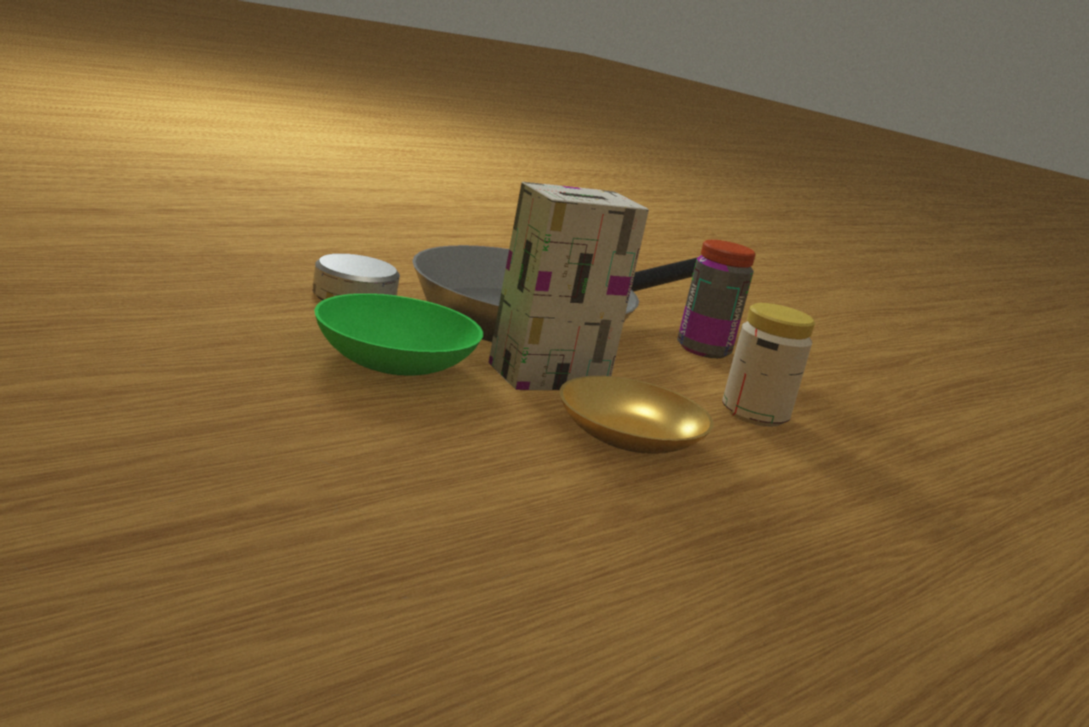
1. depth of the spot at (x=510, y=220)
1569 mm, roughly.
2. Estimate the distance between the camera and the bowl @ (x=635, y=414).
Approximately 898 mm.
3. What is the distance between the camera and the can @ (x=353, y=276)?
1024 mm.
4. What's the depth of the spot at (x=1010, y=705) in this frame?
Roughly 596 mm.
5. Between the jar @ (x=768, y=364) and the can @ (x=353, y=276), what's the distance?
Just about 406 mm.
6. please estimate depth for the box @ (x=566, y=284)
About 894 mm from the camera.
